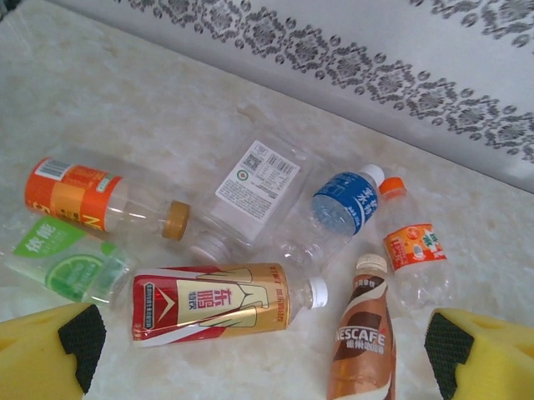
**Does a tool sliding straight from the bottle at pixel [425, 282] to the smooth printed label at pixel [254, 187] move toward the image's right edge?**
no

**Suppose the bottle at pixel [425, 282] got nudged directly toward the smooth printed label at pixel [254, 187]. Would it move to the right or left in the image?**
left

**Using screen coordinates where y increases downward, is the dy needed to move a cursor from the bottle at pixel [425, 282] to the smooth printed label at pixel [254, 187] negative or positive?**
negative

